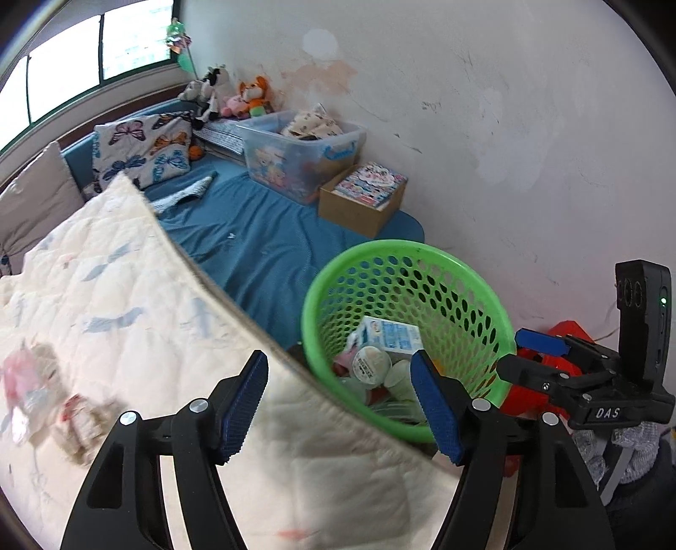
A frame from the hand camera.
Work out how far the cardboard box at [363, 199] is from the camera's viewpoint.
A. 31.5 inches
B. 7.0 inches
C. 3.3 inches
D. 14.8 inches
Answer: A
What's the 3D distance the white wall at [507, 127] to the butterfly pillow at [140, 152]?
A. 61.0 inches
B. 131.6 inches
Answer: A
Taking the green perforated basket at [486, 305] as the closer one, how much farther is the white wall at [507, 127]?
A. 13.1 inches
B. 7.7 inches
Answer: B
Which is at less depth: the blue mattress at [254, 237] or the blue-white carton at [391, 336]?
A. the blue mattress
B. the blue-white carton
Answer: B
